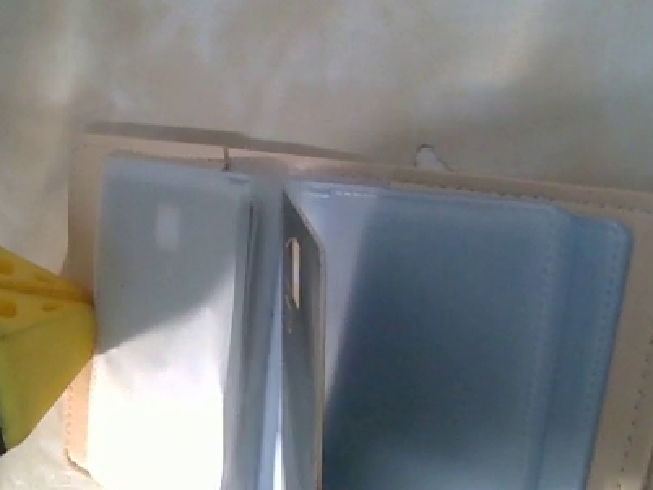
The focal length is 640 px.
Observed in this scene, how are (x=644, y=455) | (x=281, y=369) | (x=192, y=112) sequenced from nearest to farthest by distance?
(x=644, y=455), (x=281, y=369), (x=192, y=112)

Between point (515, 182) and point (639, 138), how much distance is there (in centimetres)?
2.3

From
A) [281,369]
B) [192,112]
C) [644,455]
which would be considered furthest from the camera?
[192,112]

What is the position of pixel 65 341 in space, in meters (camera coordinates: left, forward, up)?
(0.071, 0.171, -0.026)

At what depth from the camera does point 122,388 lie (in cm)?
17.9

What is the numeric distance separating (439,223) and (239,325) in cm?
5.5

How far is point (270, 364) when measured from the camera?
151 millimetres

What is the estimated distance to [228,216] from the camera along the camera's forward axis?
0.503ft

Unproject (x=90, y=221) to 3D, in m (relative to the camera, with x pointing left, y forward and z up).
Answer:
(0.071, 0.191, 0.007)

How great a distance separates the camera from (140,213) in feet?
0.556

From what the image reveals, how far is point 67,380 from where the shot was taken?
0.174 meters

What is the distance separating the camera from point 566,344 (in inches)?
4.65

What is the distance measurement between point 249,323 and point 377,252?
0.128ft

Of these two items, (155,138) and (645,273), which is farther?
(155,138)

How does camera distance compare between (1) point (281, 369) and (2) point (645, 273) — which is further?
(1) point (281, 369)

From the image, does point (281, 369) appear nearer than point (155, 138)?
Yes

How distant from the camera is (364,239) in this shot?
13.5 centimetres

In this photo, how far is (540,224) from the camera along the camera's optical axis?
11.8cm

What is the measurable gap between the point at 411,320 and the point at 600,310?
0.116 ft

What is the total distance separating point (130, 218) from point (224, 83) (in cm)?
4.4

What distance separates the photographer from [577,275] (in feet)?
0.386

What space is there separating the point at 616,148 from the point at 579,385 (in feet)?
0.144

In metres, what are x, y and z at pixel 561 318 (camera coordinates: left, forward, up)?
(-0.043, 0.117, -0.014)
